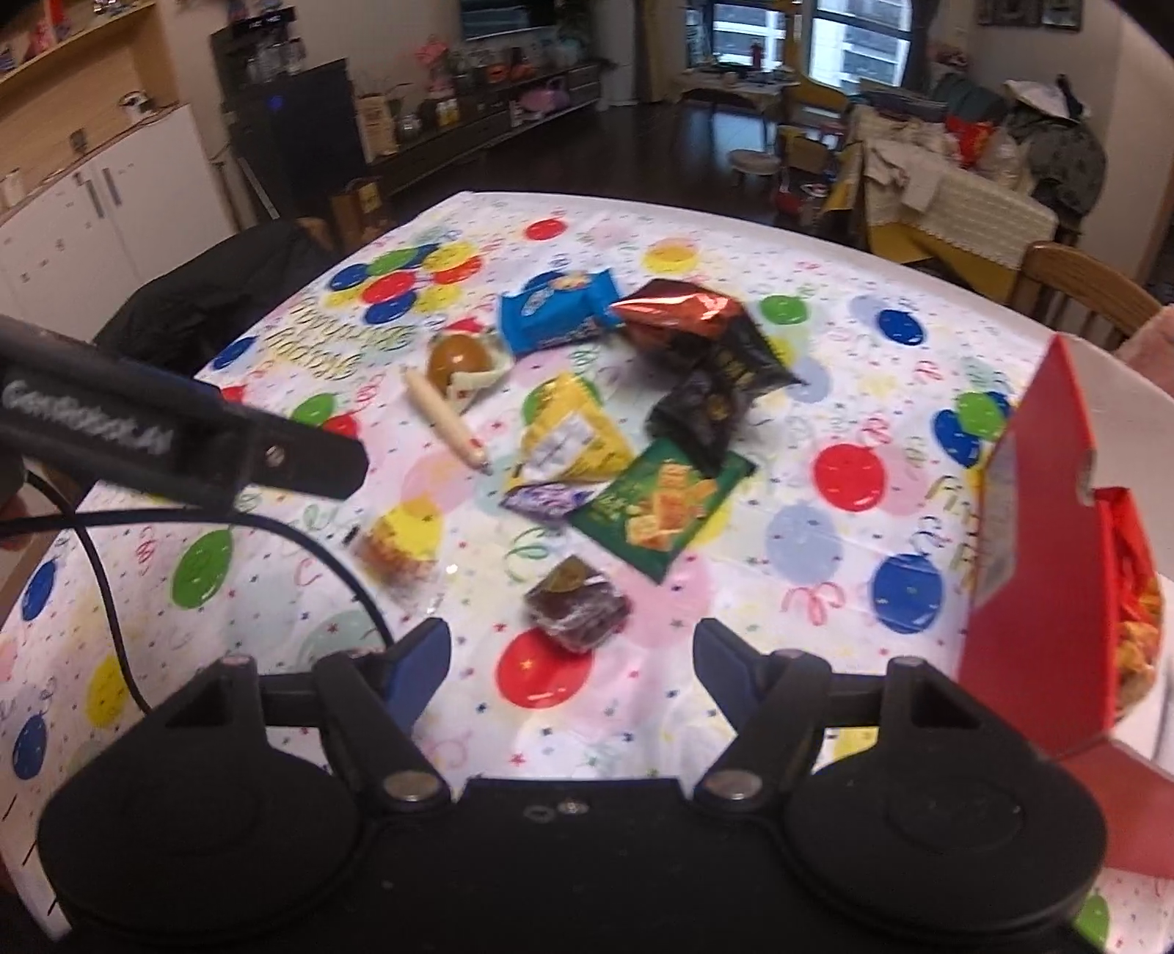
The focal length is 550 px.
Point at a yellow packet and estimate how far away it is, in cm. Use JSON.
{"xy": [572, 442], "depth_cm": 25.7}
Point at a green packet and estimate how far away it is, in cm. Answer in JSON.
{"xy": [654, 508], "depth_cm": 24.9}
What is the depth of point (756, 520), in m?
0.254
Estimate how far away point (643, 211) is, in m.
0.483
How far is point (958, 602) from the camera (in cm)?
21.2
